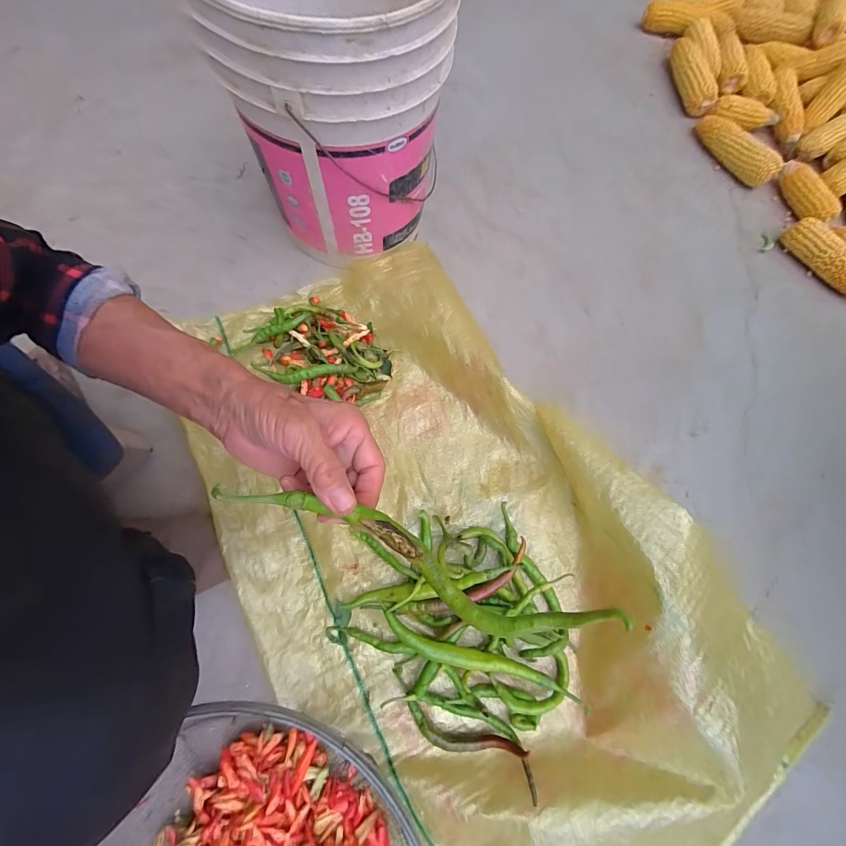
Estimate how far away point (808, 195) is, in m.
0.74
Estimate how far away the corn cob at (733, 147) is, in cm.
78.9
